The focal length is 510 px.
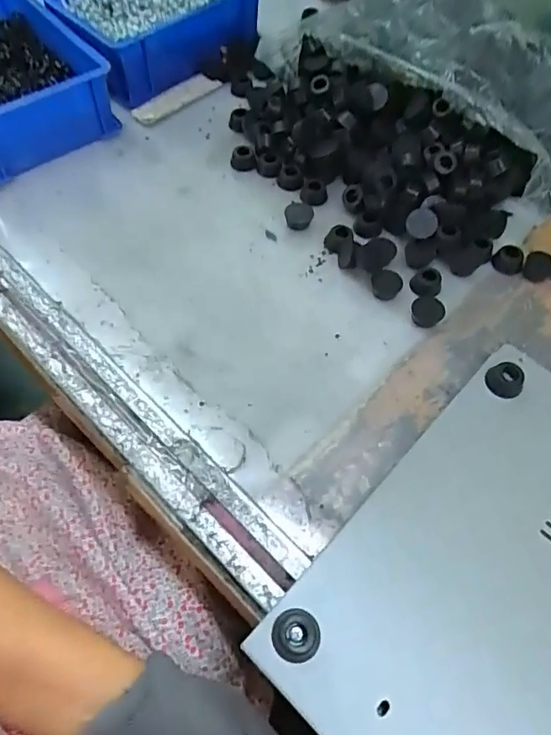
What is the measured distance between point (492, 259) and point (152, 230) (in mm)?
293

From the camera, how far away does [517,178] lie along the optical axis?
1.422 feet

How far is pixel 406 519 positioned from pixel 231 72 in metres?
0.517

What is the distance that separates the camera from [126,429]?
0.349 m

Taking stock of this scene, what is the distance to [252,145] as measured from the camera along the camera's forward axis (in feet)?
1.587

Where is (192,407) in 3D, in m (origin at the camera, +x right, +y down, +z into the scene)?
(-0.058, 0.028, 0.359)

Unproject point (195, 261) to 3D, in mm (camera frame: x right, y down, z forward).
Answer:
(-69, -91, 439)

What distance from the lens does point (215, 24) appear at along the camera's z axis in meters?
0.540

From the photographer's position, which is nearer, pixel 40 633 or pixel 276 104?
pixel 40 633

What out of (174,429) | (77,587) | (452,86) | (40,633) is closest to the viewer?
(40,633)

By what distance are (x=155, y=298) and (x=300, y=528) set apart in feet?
0.694

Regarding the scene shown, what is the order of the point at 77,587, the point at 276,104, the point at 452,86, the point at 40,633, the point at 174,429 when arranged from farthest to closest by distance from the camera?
the point at 276,104
the point at 452,86
the point at 77,587
the point at 174,429
the point at 40,633

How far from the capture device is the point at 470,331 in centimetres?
39.6

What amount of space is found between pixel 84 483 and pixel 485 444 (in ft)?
1.069

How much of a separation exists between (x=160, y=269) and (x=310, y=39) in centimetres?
28.2

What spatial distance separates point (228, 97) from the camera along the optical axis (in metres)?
0.558

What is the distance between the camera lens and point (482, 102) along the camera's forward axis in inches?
16.68

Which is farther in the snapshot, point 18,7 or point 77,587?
point 18,7

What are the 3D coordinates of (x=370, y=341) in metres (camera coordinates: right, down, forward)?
(0.073, -0.020, 0.391)

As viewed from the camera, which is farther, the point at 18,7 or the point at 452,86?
the point at 18,7

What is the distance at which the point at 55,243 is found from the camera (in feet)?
1.423

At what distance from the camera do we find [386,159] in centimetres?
46.2
